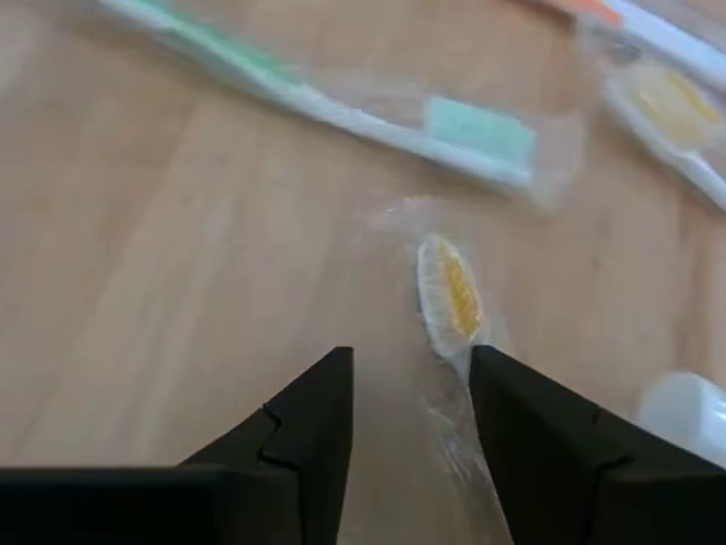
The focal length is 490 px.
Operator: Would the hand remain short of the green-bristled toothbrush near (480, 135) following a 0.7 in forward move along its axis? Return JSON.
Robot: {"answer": true}
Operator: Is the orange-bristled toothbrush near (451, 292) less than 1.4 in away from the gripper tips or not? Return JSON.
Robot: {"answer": true}
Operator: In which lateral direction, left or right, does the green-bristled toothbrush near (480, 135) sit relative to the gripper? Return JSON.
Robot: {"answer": "right"}
